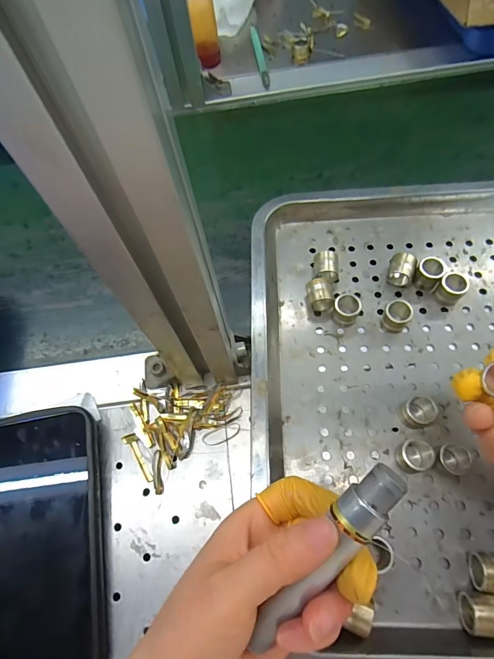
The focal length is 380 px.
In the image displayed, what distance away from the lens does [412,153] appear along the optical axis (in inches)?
15.40

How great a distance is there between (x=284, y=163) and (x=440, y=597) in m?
0.378

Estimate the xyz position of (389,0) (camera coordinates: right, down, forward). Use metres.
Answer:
(0.194, -0.446, 0.519)

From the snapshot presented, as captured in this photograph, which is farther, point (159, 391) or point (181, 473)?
point (159, 391)

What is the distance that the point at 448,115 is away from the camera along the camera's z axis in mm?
407

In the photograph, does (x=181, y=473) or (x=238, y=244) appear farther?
(x=238, y=244)

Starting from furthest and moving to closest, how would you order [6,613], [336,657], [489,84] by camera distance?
[489,84] → [6,613] → [336,657]

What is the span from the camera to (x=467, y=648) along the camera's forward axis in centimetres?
21.3

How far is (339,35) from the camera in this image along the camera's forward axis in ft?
1.582

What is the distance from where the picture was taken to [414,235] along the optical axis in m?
0.338

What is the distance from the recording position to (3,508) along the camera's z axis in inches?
10.05

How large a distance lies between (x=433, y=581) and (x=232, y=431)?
153 mm

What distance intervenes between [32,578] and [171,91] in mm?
461

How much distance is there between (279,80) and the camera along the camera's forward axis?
17.79 inches

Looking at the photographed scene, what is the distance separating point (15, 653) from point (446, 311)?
1.214ft

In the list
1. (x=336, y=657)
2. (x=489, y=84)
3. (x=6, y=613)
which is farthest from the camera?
(x=489, y=84)

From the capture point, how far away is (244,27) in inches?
19.65

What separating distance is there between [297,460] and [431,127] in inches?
14.41

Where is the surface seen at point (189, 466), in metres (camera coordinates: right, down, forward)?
(-0.041, 0.097, 0.271)

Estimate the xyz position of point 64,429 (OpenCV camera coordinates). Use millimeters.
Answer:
(-130, 71, 273)

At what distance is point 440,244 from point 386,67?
10.49 inches

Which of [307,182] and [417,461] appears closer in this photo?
[417,461]

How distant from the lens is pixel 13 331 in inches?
13.32
